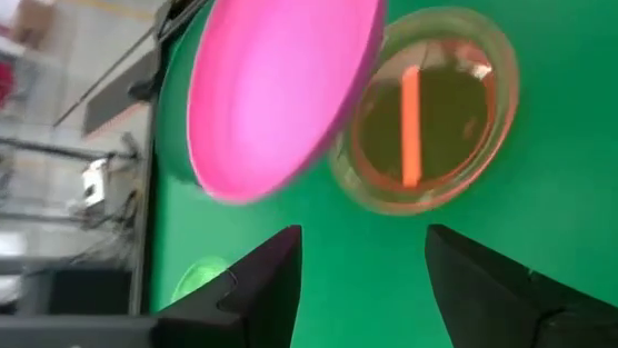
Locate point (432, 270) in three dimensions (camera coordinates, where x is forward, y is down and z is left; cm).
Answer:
(9.9, 2.7, -3.5)

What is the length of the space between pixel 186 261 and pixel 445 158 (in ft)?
1.15

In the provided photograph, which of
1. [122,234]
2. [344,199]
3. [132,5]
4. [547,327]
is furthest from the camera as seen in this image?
[132,5]

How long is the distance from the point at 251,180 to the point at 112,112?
364.5cm

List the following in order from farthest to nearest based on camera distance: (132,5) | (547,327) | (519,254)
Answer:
(132,5), (519,254), (547,327)

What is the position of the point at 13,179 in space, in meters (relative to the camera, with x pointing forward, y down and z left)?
(3.000, 0.047, 2.359)

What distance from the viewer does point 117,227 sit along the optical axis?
2.74 m

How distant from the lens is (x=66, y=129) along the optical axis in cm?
383.0

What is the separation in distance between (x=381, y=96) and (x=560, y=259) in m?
0.18

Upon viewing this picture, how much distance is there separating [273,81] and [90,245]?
3251mm

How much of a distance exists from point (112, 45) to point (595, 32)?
430.5cm

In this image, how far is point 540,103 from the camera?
8.49 inches

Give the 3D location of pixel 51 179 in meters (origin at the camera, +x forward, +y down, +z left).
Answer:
(3.153, 0.049, 2.173)

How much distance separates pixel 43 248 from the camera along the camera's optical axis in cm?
285.5

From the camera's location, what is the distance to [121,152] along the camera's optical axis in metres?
2.92

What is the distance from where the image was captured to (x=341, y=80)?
186 millimetres

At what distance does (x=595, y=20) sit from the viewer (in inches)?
8.04

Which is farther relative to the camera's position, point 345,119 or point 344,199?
point 344,199

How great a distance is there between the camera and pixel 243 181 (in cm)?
21.4

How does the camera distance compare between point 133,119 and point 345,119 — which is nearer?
point 345,119

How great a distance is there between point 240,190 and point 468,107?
0.17 m

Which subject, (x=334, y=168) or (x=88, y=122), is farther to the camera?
(x=88, y=122)

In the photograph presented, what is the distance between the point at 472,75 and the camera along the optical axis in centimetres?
24.8
